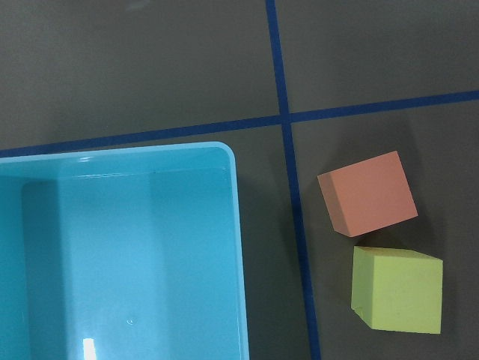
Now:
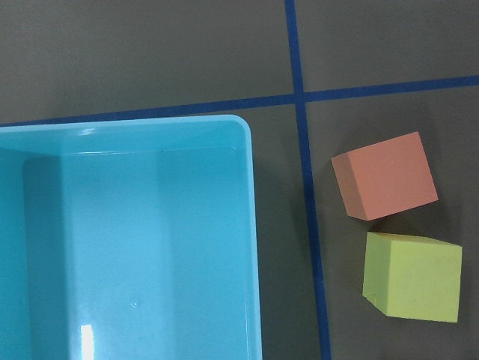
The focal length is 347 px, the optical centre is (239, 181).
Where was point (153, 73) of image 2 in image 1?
[144, 98]
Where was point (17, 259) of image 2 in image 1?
[17, 280]
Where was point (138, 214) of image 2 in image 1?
[132, 234]
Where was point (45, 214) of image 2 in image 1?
[43, 236]
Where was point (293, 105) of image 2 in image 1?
[279, 126]
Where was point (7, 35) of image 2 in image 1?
[5, 65]
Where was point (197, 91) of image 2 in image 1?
[187, 114]
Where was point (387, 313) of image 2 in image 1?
[372, 326]
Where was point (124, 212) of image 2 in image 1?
[119, 232]
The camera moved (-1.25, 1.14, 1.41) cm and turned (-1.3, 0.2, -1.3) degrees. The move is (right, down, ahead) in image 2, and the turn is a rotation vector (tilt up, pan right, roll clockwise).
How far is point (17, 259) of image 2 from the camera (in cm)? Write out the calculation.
In image 1: (17, 280)
Lens distortion: small
Without the rotation = (17, 280) rotated by (1.3, -0.2, 1.3) degrees = (15, 267)
Parallax in y = 267 - 259 = 8 px, too small to triangulate
Depth by eye ≈ 34.6 cm
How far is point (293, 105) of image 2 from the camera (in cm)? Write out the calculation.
In image 1: (279, 126)
Lens distortion: small
Without the rotation = (279, 126) rotated by (1.3, -0.2, 1.3) degrees = (279, 119)
Parallax in x = 279 - 293 = -14 px
Pixels from centre = 279 - 239 = 40 px
Depth = (focal length × move right - pixels from centre × move ahead) / parallax = (347 × (-1.25) - 40 × 1.41) / (-14) = (-433.75 - 56.4) / (-14) = -490.15 / (-14) = 35.0 cm
